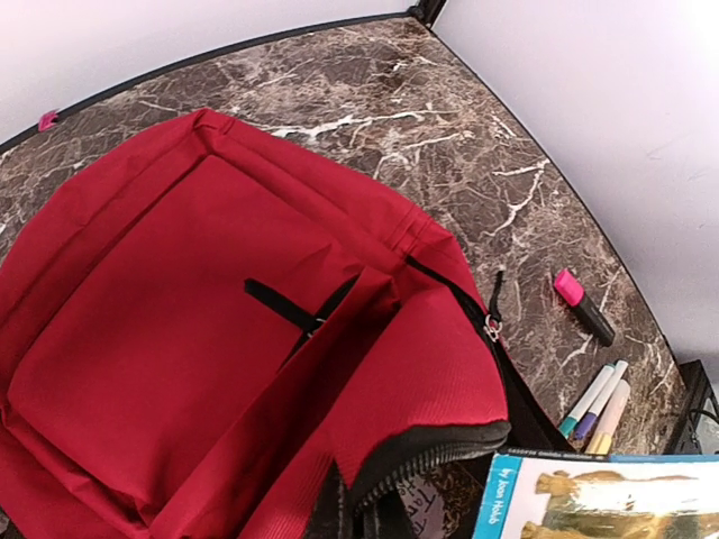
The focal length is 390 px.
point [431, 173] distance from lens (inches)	14.9
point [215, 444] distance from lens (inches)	7.7
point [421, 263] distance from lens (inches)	11.5
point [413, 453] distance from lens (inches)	3.1
